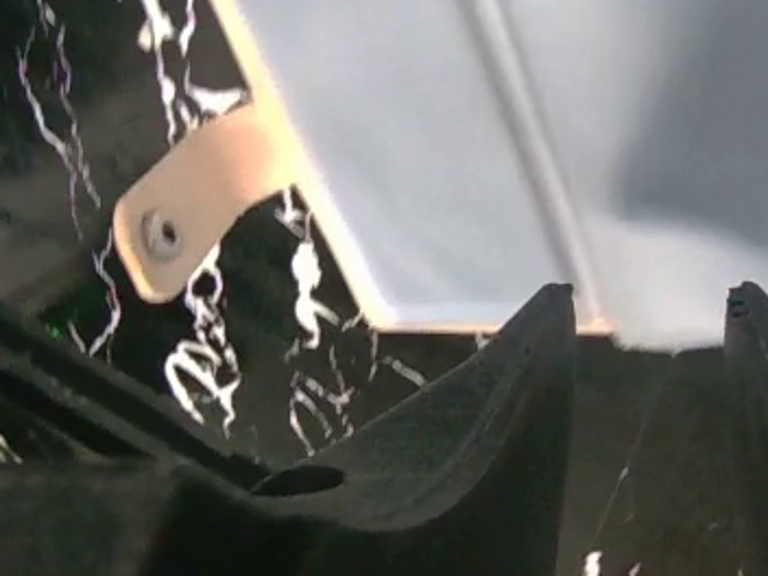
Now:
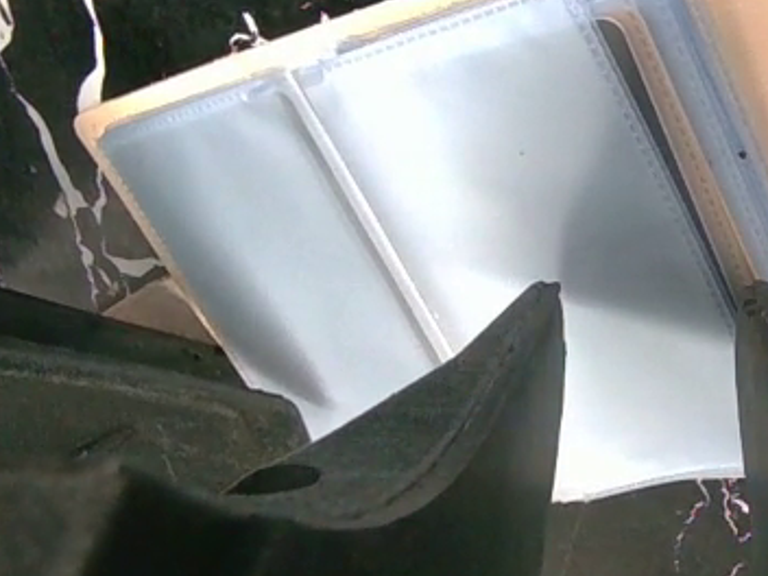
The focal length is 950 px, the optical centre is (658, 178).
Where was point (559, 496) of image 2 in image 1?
[650, 348]
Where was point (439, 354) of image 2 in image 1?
[546, 182]
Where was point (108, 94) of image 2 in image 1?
out of view
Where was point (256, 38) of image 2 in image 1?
out of view
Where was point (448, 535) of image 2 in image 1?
on the gripper
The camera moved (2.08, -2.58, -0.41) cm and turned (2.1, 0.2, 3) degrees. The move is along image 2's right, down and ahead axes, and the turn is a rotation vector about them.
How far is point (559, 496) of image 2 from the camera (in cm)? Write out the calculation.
Match in image 1: (650, 348)
Lens distortion: small
Corrected for the turn = (650, 348) rotated by (-2.1, -0.2, -3) degrees = (657, 384)
Disparity in y = 384 - 496 = -112 px
Pixels from centre = 384 - 178 = 206 px
Depth = (focal length · move down - pixels from centre · move ahead) / disparity = (950 · (-2.58) - 206 · (-0.41)) / (-112) = (-2451 - (-84.46)) / (-112) = -2366.54 / (-112) = 21.1 cm
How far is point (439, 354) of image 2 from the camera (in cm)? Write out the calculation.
Match in image 1: (546, 182)
Lens distortion: small
Corrected for the turn = (546, 182) rotated by (-2.1, -0.2, -3) degrees = (544, 223)
Disparity in y = 223 - 354 = -131 px
Pixels from centre = 223 - 178 = 45 px
Depth = (focal length · move down - pixels from centre · move ahead) / disparity = (950 · (-2.58) - 45 · (-0.41)) / (-131) = (-2451 - (-18.45)) / (-131) = -2432.55 / (-131) = 18.6 cm
